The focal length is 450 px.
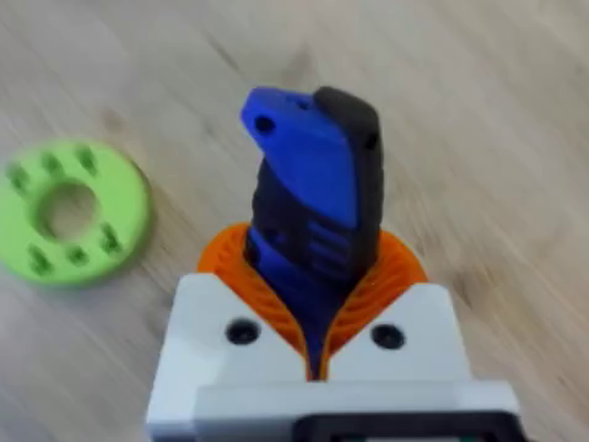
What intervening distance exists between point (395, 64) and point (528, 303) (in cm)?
19.3

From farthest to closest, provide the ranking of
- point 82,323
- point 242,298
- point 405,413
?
point 82,323
point 242,298
point 405,413

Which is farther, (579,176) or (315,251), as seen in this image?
(579,176)

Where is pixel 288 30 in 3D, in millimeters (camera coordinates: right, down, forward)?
(-4, -139, 324)

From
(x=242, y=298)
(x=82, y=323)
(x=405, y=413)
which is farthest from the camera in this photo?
(x=82, y=323)

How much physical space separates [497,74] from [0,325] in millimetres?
375

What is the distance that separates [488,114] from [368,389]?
28.5 centimetres

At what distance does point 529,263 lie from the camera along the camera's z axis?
0.310m

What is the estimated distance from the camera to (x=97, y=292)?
0.279m

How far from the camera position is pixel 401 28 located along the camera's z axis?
1.084 ft

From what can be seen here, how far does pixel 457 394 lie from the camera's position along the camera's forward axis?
9.5 centimetres

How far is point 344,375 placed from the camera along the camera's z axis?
0.105 meters

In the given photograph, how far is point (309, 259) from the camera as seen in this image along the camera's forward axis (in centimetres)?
14.7

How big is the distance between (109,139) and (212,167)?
7.0cm

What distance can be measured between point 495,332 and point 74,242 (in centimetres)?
27.5

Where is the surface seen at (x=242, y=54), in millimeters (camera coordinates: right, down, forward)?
(-37, -119, 318)

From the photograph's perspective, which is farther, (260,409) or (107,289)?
(107,289)

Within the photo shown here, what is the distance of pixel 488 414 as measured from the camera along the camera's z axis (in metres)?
0.091

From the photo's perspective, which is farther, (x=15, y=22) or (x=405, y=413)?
(x=15, y=22)

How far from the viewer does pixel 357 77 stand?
0.321 m

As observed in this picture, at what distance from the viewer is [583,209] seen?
1.044 ft

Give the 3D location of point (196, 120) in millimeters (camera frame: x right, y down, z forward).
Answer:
(-67, -69, 307)
